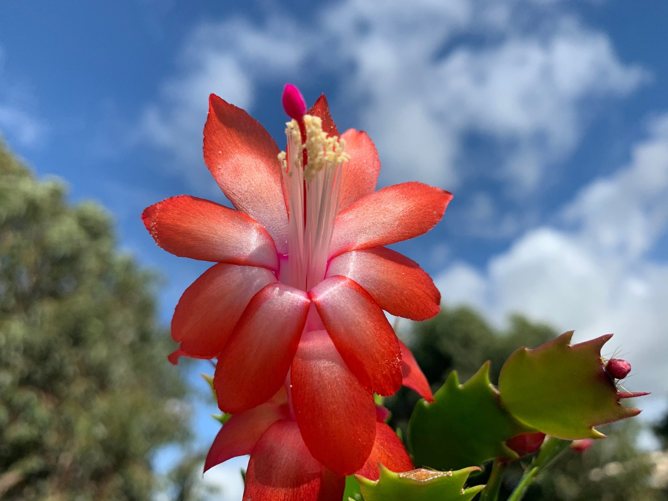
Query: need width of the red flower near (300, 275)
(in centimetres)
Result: 5.4 centimetres
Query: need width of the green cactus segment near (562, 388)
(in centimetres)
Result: 2.1 centimetres
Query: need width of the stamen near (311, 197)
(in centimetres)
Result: 1.1 centimetres
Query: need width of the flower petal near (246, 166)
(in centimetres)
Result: 1.5 centimetres
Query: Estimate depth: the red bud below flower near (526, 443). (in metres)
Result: 0.123 metres
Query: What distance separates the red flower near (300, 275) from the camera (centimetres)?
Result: 12.0 centimetres
